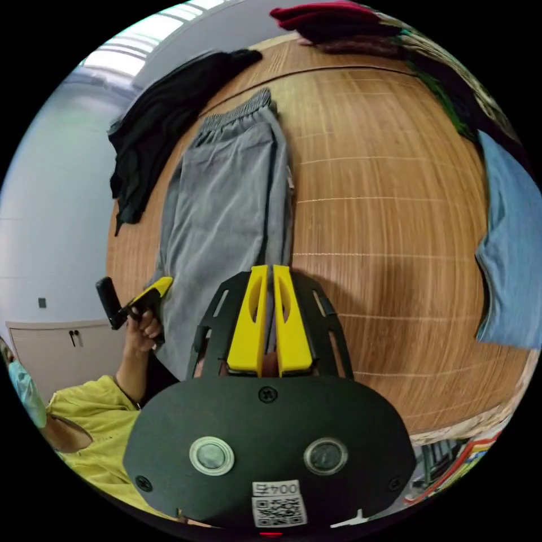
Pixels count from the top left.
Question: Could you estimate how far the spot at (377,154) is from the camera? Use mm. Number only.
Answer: 137

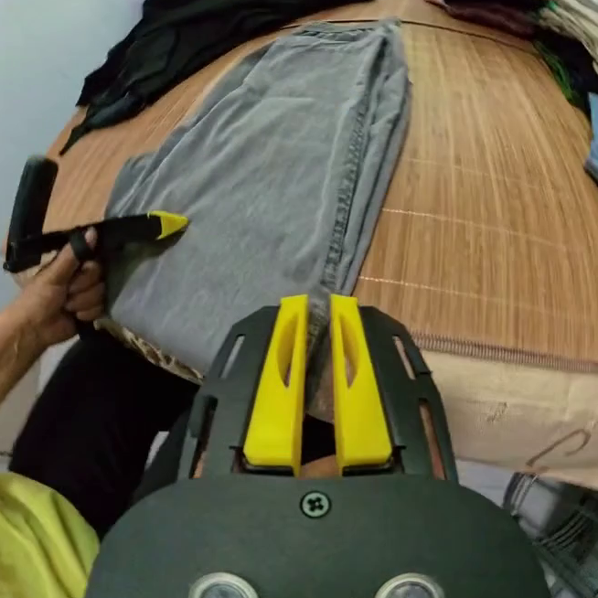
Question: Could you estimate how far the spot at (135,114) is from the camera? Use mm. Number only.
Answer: 473

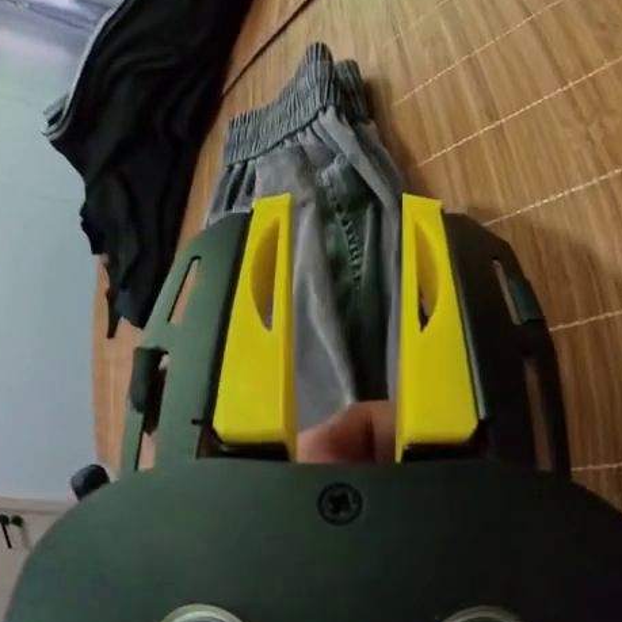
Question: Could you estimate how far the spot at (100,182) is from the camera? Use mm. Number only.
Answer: 714

